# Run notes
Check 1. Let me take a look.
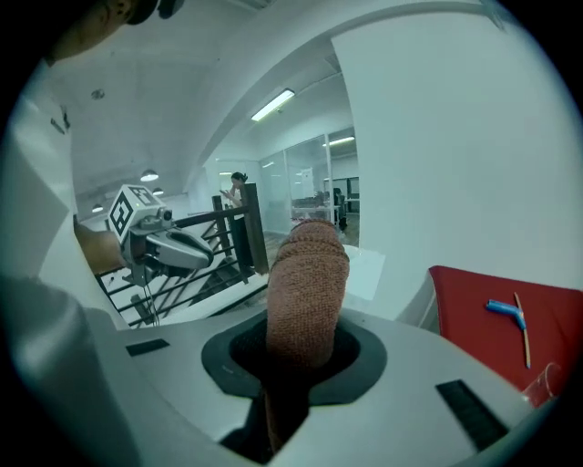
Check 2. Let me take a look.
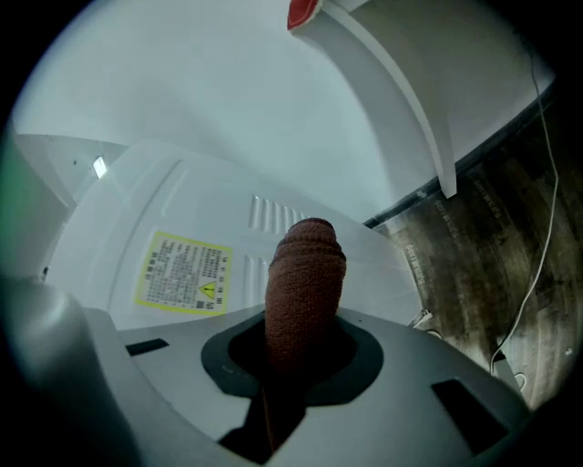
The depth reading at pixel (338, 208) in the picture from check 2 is 1.7 ft.
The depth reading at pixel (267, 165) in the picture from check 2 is 1.2 ft.
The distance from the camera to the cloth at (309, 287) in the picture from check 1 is 0.2 ft.
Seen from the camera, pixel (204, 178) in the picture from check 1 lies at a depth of 10.8 ft.
